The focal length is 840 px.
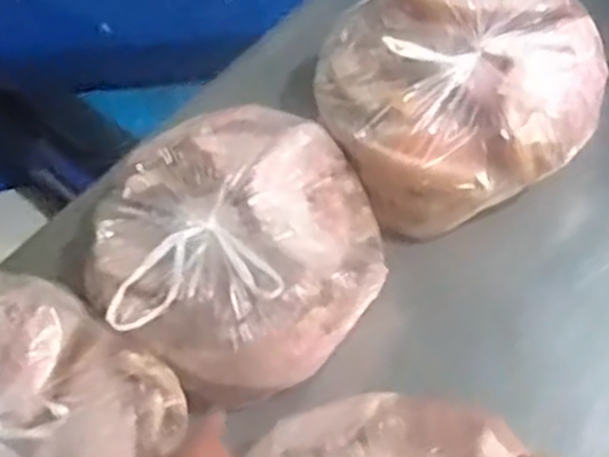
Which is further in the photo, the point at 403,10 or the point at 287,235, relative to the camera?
the point at 403,10

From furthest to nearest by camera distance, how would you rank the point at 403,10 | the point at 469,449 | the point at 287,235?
the point at 403,10
the point at 287,235
the point at 469,449

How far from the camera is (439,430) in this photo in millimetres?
597

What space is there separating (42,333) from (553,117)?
1.404ft

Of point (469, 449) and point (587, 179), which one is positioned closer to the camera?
point (469, 449)

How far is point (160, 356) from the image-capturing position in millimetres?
684

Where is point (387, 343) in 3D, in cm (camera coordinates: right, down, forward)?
(7.5, 10.1, 73.9)

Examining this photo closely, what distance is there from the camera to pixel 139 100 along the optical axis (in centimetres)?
114.6

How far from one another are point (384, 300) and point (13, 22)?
0.718 m

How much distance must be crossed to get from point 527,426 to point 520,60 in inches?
12.20

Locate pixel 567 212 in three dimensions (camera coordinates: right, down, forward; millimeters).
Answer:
(255, -17, 784)

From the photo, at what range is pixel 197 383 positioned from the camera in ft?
2.250

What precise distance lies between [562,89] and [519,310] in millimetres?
205

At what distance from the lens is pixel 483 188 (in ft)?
2.288

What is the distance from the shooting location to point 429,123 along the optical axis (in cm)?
69.5

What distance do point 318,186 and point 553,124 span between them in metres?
0.202

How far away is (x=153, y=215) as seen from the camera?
0.700m

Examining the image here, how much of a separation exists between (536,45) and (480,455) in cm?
34.9

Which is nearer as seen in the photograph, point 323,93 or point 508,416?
point 508,416

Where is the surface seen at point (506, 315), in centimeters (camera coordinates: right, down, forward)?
(18.5, 8.0, 74.8)

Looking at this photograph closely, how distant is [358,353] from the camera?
0.739 metres

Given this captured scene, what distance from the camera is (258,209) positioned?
68.3cm

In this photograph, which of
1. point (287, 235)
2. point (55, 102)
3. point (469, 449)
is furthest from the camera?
point (55, 102)
